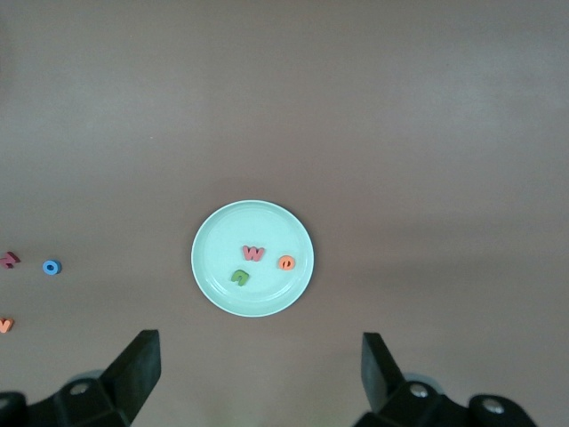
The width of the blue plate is 19.8 centimetres.
